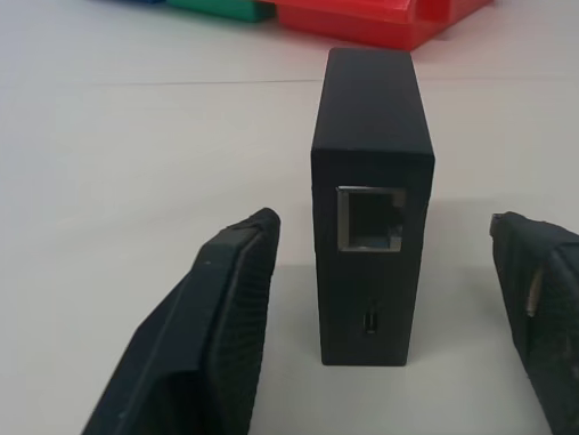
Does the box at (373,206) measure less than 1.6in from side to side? Yes
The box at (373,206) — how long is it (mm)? 82mm
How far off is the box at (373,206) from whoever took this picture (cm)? 8.1cm
